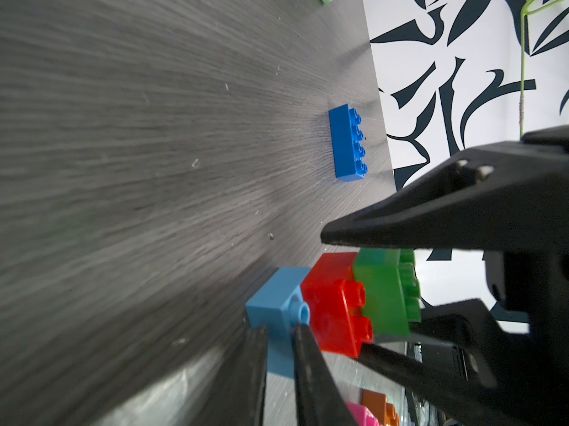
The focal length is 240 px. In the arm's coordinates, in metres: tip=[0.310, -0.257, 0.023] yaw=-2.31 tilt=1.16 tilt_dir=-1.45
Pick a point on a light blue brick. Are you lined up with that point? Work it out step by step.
Light blue brick: at (277, 308)
Going straight down, the gripper lands at: (275, 340)
Offset right in the image: about -0.009 m
Offset up in the image: about 0.012 m
Image right, in the arm's axes = (cos(yaw), sin(yaw)) = (cos(-2.31), sin(-2.31)) = (-0.674, -0.739)
Image up, in the arm's axes = (-sin(yaw), cos(yaw)) = (0.739, -0.674)
Move = offset right * image right + offset up * image up = -0.009 * (-0.674, -0.739) + 0.012 * (0.739, -0.674) = (0.015, -0.001) m
Target = tip + move = (0.310, -0.257) + (0.015, -0.001) = (0.325, -0.258) m
Distance to move = sqrt(0.015^2 + (-0.001)^2) = 0.015 m
Lined up (within 0.02 m)? 0.015 < 0.02, so yes
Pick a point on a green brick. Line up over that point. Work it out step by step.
Green brick: at (384, 267)
Going straight down, the gripper lands at: (275, 340)
Offset right in the image: about 0.015 m
Offset up in the image: about 0.026 m
Image right, in the arm's axes = (cos(yaw), sin(yaw)) = (cos(-2.31), sin(-2.31)) = (-0.674, -0.739)
Image up, in the arm's axes = (-sin(yaw), cos(yaw)) = (0.739, -0.674)
Move = offset right * image right + offset up * image up = 0.015 * (-0.674, -0.739) + 0.026 * (0.739, -0.674) = (0.009, -0.029) m
Target = tip + move = (0.310, -0.257) + (0.009, -0.029) = (0.319, -0.286) m
Distance to move = sqrt(0.009^2 + (-0.029)^2) = 0.030 m
Lined up before the move (within 0.02 m)? 0.030 >= 0.02, so no
